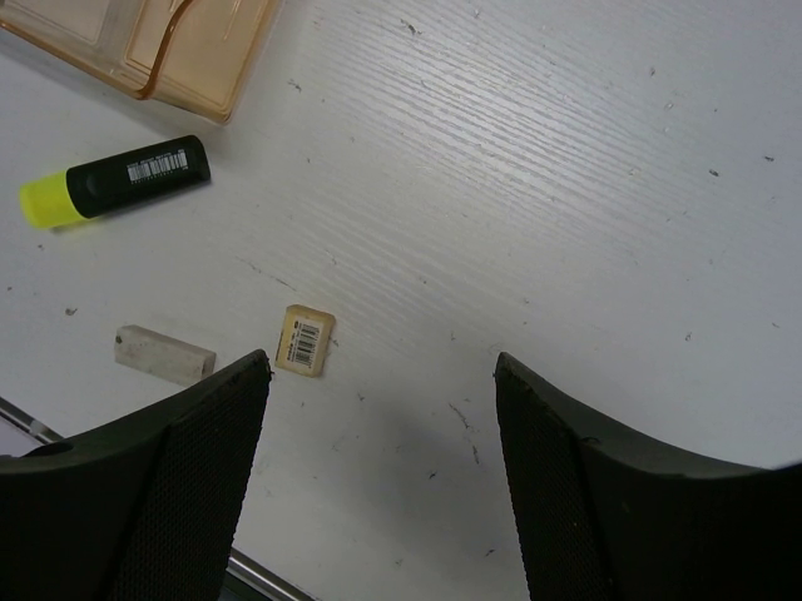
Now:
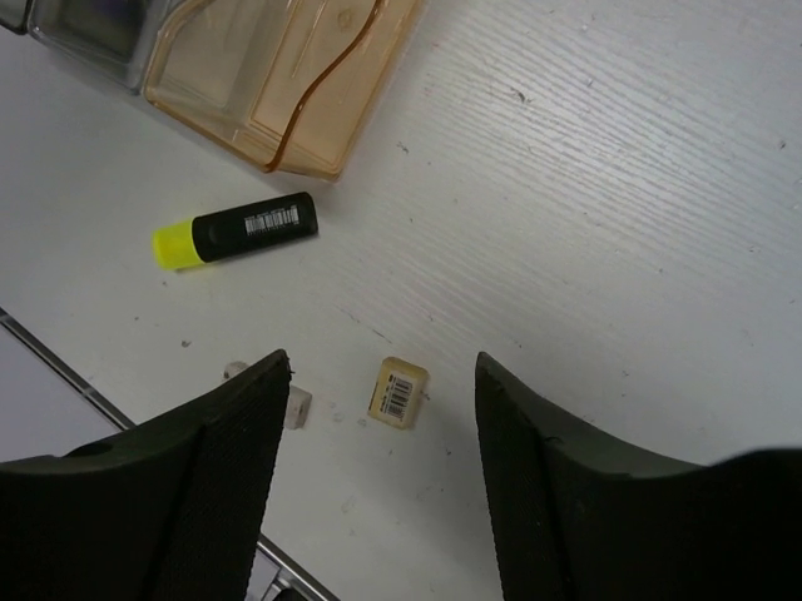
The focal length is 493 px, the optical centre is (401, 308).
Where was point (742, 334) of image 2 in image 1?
[627, 254]
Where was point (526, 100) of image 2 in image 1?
[417, 33]
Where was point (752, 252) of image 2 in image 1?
[632, 175]
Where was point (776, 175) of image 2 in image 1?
[648, 101]
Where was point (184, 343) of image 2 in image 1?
[69, 311]
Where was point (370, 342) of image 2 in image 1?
[273, 292]
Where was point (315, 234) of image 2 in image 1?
[207, 181]
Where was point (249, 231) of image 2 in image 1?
[133, 179]
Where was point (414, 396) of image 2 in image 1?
[321, 341]
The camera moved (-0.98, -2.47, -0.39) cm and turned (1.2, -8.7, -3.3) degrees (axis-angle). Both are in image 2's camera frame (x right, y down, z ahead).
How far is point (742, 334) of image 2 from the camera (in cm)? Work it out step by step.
Match in image 1: (627, 254)
Lens distortion: small
With the camera's turn undone = (627, 254) rotated by (-1.2, 8.7, 3.3) degrees = (727, 277)
Parallax in y = 277 - 334 = -57 px
Pixels from centre = 277 - 308 = -31 px
Depth = (focal length * move down - pixels from centre * move ahead) / parallax = (493 * (-2.47) - (-31) * (-0.39)) / (-57) = (-1217.71 - 12.09) / (-57) = -1229.8 / (-57) = 21.6 cm
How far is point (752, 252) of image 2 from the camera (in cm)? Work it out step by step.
Match in image 1: (632, 175)
Lens distortion: small
With the camera's turn undone = (632, 175) rotated by (-1.2, 8.7, 3.3) degrees = (737, 191)
Parallax in y = 191 - 252 = -61 px
Pixels from centre = 191 - 308 = -117 px
Depth = (focal length * move down - pixels from centre * move ahead) / parallax = (493 * (-2.47) - (-117) * (-0.39)) / (-61) = (-1217.71 - 45.63) / (-61) = -1263.34 / (-61) = 20.7 cm
